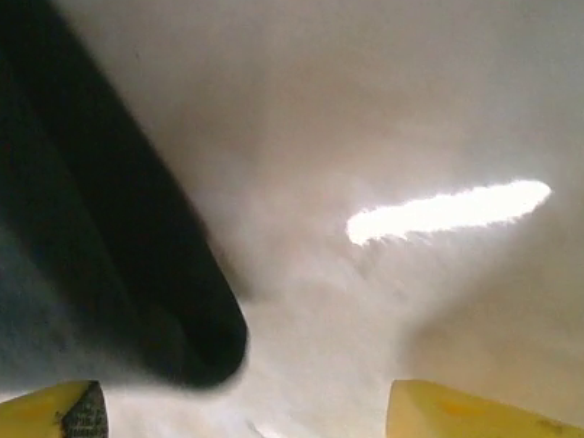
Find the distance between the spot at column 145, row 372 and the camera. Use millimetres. Depth: 105 mm.
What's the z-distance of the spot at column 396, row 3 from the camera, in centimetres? 6.2 cm or so.
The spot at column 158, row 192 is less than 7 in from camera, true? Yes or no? yes
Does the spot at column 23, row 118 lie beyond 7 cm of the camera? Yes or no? yes
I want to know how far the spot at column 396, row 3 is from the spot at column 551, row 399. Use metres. It comes to 0.062 m.
